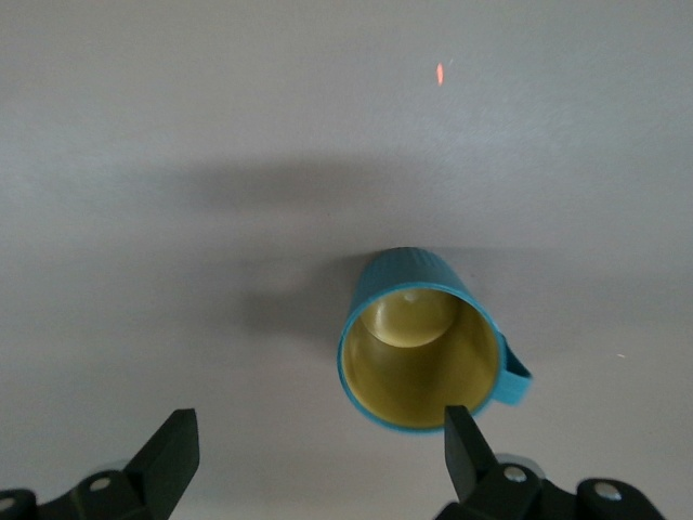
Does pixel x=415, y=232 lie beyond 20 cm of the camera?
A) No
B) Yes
B
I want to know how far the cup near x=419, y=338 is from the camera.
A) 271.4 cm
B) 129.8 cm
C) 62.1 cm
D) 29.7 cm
D
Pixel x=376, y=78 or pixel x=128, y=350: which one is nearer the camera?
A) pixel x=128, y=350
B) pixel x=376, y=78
B
